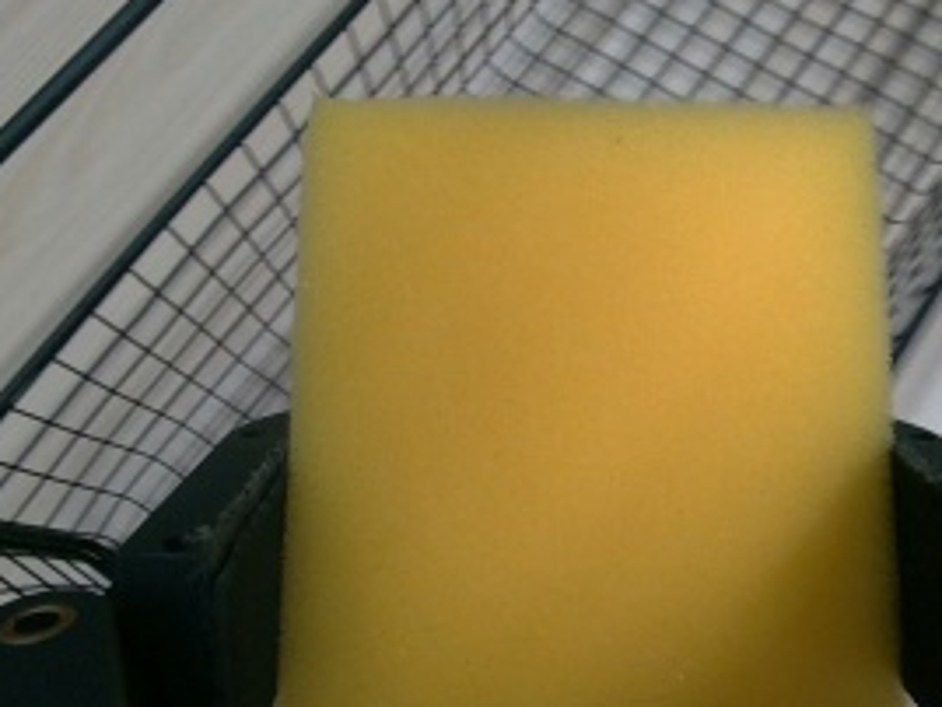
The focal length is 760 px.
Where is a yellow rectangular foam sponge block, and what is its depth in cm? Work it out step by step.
Pixel: (586, 603)
Edge pixels: (292, 463), (884, 463)
Span in pixels = 884 - 292 = 592 px
Real span: about 6.2 cm
Distance from the camera = focal length * real span / span in pixels = 760 * 6.2 / 592 = 8.0 cm
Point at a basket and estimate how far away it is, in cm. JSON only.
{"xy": [453, 47], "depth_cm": 25.7}
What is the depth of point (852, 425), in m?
0.080
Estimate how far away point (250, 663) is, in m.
0.070
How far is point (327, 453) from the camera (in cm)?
7.8
